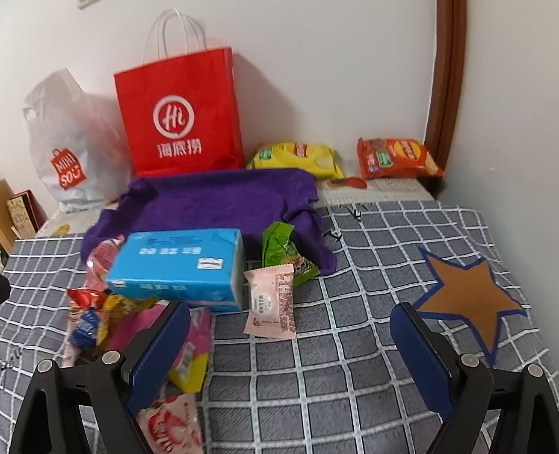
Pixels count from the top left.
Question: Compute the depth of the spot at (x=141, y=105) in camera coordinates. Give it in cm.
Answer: 41 centimeters.

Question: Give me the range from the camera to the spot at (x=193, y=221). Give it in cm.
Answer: 42 centimeters.

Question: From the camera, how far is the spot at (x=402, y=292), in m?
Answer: 0.28 meters.

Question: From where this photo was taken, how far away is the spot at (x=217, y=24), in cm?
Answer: 41 centimeters.

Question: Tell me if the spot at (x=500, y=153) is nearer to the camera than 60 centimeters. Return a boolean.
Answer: True

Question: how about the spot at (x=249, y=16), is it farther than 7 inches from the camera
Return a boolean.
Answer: True

